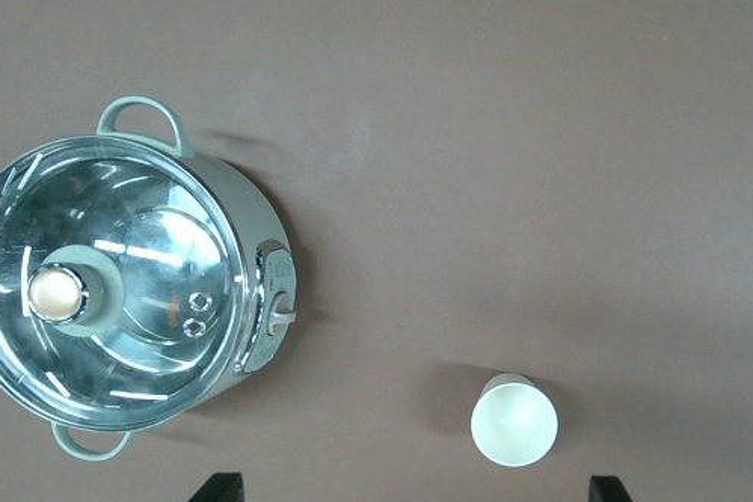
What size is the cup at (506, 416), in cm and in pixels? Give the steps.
Real size: about 7.7 cm
Endpoints: (482, 392), (544, 454)
Size in pixels = sqrt((544 - 482)^2 + (454 - 392)^2) = 88 px
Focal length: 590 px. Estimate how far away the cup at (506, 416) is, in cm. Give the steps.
Depth = focal length * real size / size in pixels = 590 * 7.7 / 88 = 51.6 cm
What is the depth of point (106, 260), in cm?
44.2
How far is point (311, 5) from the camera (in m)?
0.576
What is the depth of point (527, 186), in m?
0.586
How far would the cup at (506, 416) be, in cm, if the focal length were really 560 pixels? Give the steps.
Depth = focal length * real size / size in pixels = 560 * 7.7 / 88 = 49.0 cm
